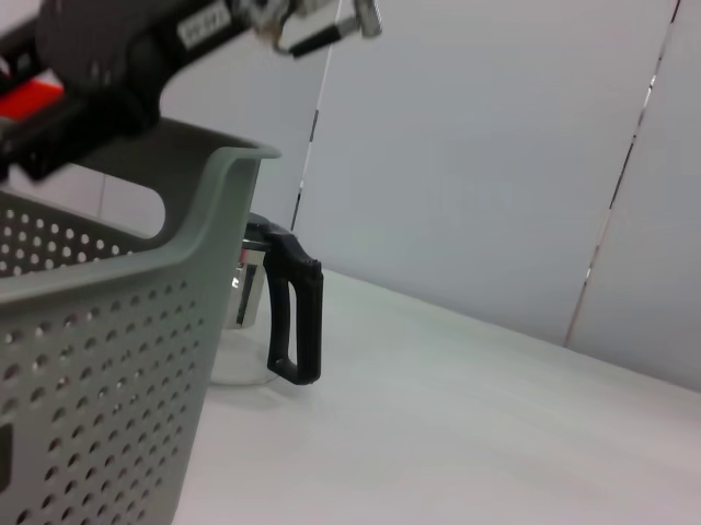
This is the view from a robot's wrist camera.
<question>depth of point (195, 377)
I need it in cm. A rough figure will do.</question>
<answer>Around 29 cm</answer>
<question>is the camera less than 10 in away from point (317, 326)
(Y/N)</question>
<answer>N</answer>
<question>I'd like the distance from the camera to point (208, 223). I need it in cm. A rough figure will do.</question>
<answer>Around 24 cm</answer>
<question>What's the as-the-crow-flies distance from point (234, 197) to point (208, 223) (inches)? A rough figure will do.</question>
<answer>Around 1 in</answer>
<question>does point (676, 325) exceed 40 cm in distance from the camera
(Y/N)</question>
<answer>Y</answer>
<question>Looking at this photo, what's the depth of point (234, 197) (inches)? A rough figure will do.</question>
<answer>Around 10 in</answer>
